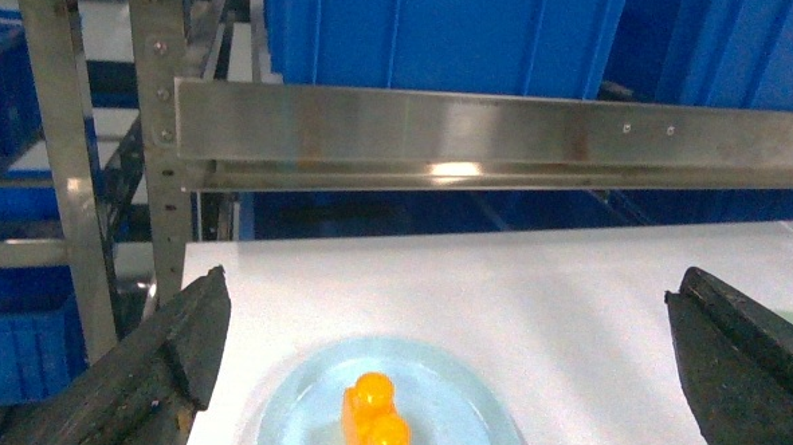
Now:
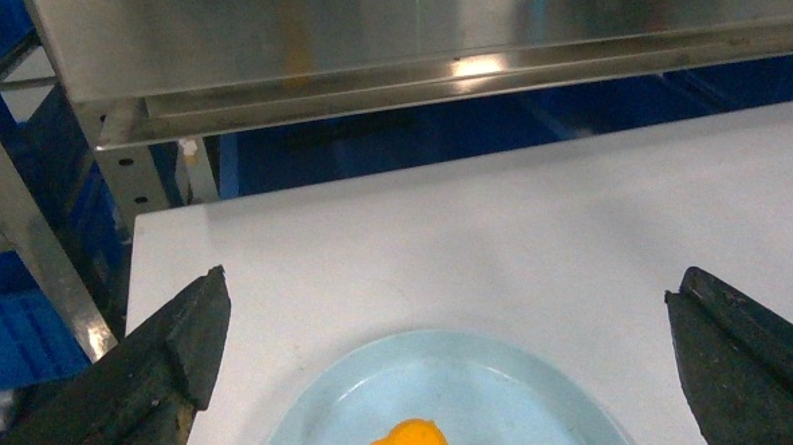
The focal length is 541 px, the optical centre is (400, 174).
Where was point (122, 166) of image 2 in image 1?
[167, 211]
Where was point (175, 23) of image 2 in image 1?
[253, 116]
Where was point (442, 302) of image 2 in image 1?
[399, 326]
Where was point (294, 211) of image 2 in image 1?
[300, 254]
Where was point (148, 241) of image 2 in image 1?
[194, 262]
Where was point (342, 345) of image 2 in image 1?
[327, 344]
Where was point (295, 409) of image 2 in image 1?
[294, 373]
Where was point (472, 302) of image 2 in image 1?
[420, 329]
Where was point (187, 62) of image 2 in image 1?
[255, 141]
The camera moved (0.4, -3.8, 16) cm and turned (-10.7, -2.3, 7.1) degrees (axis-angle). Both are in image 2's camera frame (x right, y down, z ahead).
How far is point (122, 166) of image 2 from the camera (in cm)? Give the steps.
Same point in image 1: (167, 211)
Lens distortion: small
Without the rotation = (167, 211) rotated by (10.7, 2.3, -7.1) degrees = (192, 137)
Disparity in x = 192 − 122 = 70 px
Pixels from centre = 192 − 400 = -208 px
Depth = (focal length × move right − pixels from centre × move ahead) / disparity = (541 × 0.4 − (-208) × 16) / 70 = (216.4 − (-3328)) / 70 = 3544.4 / 70 = 50.6 cm
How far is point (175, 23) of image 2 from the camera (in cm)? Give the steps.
Same point in image 1: (253, 116)
Lens distortion: small
Without the rotation = (253, 116) rotated by (10.7, 2.3, -7.1) degrees = (259, 30)
Disparity in x = 259 − 175 = 84 px
Pixels from centre = 259 − 400 = -141 px
Depth = (focal length × move right − pixels from centre × move ahead) / disparity = (541 × 0.4 − (-141) × 16) / 84 = (216.4 − (-2256)) / 84 = 2472.4 / 84 = 29.4 cm
